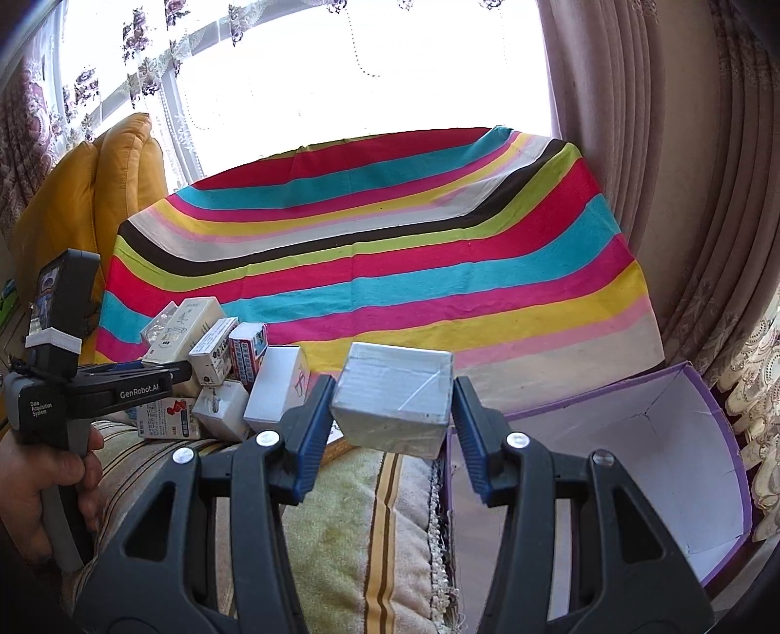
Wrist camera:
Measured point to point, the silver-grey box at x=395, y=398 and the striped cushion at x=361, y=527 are 10.1 centimeters apart.
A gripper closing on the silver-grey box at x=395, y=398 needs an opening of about 4.3 centimeters.
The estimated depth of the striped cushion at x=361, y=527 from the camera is 13.5 centimeters.
